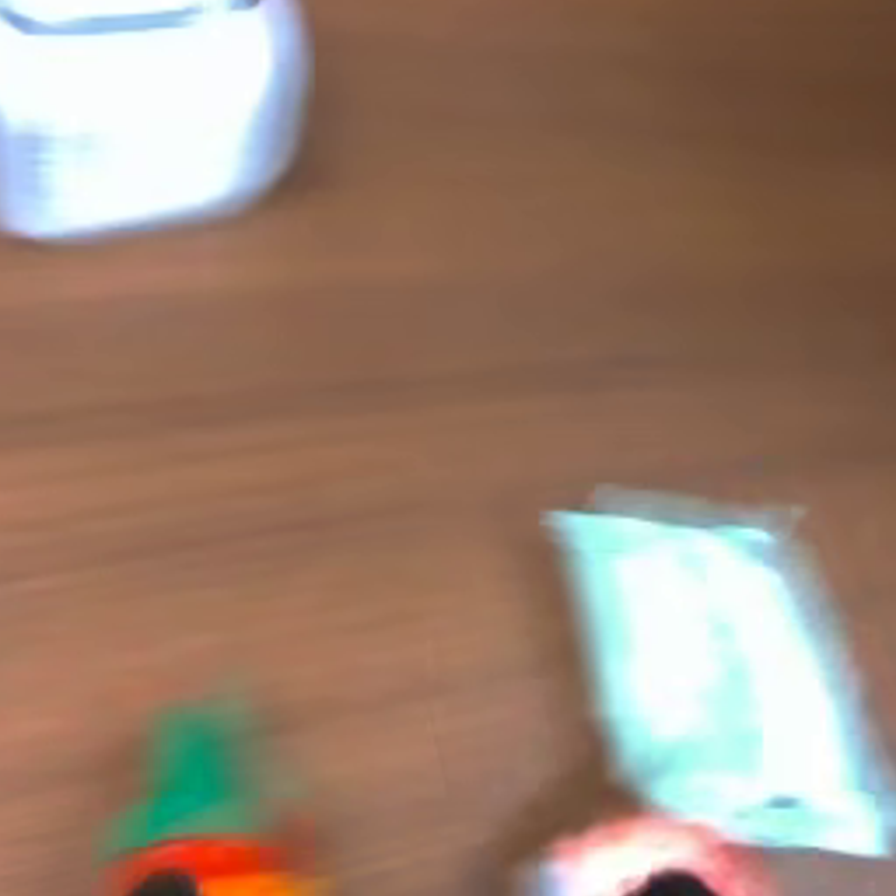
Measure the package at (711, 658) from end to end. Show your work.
Actual span ≈ 12.5 cm
Opposite edges: (649, 499), (785, 845)
Span in pixels = √((785 − 649)² + (845 − 499)²) = 372 px
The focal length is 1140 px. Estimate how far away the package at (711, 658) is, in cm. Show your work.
Depth = focal length × actual span ÷ span in pixels = 1140 × 12.5 ÷ 372 = 38.3 cm
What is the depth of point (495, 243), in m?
0.44
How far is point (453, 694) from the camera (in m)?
0.35
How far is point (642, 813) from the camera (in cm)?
35.0
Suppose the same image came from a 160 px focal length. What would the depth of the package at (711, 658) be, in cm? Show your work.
Depth = focal length × actual span ÷ span in pixels = 160 × 12.5 ÷ 372 = 5.4 cm
